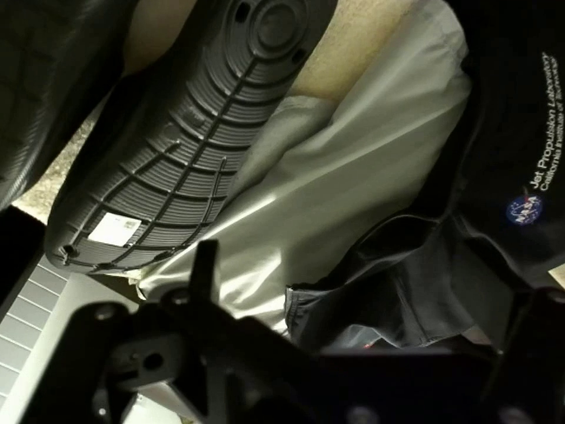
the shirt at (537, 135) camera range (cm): 36.6
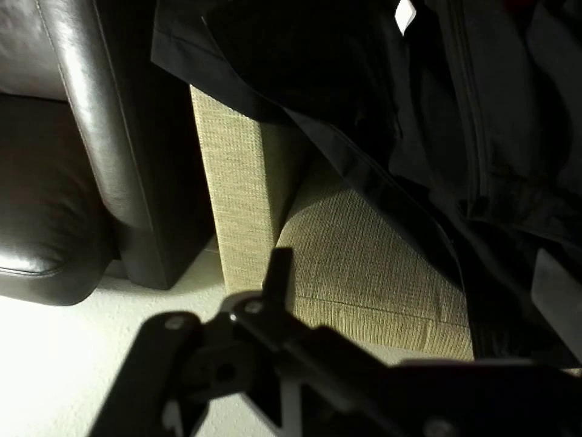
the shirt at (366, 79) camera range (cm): 62.9
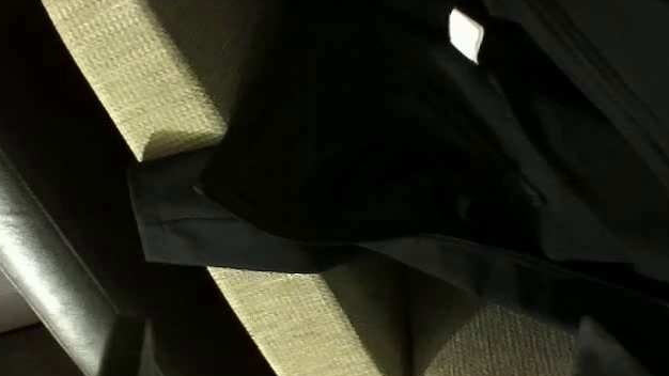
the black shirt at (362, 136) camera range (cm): 72.8
